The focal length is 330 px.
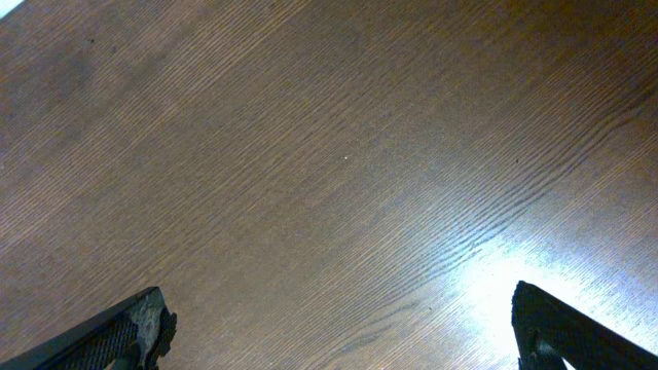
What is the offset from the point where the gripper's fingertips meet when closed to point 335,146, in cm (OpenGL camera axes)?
(0.9, 6.8, -20.5)

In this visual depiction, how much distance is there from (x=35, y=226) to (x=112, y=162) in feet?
0.282

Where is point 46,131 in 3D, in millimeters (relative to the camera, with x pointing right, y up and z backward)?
(-238, 45, -282)

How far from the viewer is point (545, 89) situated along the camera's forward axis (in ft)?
1.019

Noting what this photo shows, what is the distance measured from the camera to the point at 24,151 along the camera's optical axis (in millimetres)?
281

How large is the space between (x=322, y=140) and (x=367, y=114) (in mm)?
47

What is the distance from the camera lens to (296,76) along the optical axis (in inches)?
11.59

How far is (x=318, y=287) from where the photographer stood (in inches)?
11.97

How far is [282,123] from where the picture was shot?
0.295 metres

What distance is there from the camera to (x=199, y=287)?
29.7cm

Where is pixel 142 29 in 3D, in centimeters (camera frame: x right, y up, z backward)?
(-15.7, 13.3, -28.3)

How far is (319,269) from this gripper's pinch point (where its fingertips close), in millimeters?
213

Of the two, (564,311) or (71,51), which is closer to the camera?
(564,311)

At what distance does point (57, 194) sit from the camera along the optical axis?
0.935 feet

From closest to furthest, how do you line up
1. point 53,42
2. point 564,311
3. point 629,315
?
point 564,311 → point 53,42 → point 629,315

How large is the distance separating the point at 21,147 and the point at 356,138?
0.943 feet

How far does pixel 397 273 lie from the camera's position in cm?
30.9

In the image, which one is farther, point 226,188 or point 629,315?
point 629,315

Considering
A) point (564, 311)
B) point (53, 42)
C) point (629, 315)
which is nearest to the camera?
point (564, 311)

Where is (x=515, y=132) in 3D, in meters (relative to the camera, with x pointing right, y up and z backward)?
(0.177, 0.048, -0.310)

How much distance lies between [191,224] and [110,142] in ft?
0.325

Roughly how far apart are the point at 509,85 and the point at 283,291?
282mm

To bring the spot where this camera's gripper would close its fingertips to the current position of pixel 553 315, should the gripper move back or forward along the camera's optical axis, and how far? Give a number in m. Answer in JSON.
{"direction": "back", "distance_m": 0.023}

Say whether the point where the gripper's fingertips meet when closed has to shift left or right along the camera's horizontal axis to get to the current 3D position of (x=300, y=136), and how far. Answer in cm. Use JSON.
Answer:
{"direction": "left", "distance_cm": 2.2}

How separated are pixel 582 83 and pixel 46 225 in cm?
50.2

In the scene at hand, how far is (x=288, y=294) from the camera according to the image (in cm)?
30.3

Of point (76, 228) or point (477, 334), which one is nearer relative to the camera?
point (76, 228)
